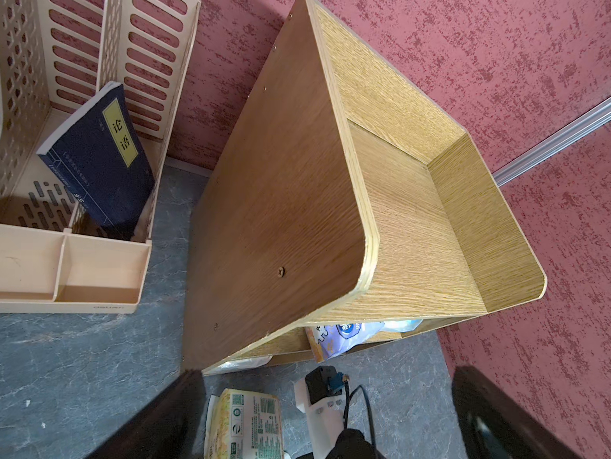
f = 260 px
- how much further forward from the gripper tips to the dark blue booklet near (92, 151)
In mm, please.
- 262 mm
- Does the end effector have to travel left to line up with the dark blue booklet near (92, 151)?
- yes
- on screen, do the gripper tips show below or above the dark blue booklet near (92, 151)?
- below
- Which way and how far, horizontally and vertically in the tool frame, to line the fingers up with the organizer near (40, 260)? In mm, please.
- left 352 mm, then down 85 mm
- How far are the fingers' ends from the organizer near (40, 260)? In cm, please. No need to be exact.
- 42 cm
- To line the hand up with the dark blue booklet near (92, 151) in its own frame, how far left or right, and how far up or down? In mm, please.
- left 287 mm, then up 26 mm
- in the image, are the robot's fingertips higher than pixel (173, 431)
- yes
